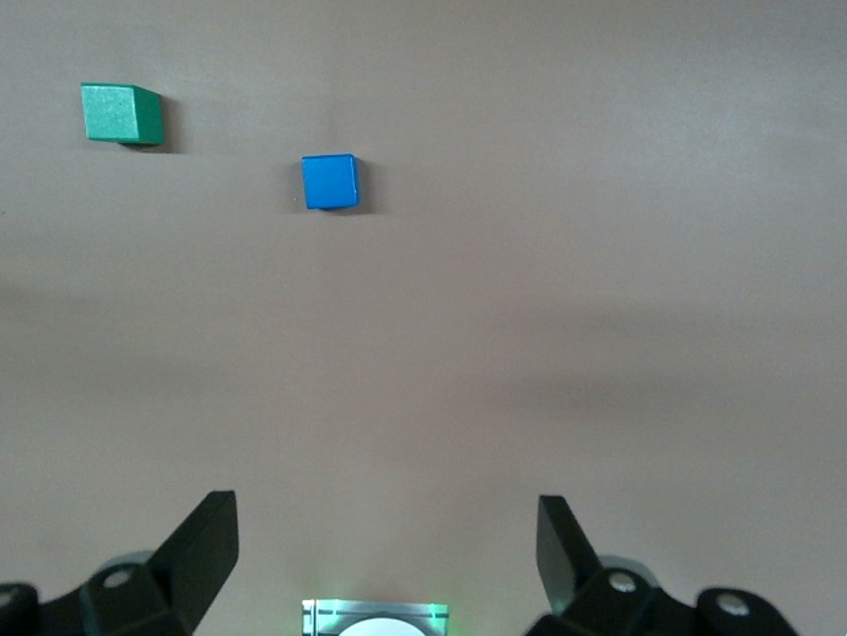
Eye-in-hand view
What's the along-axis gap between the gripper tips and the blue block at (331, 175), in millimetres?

349 millimetres

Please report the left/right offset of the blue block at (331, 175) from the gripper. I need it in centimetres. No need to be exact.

left: 8 centimetres

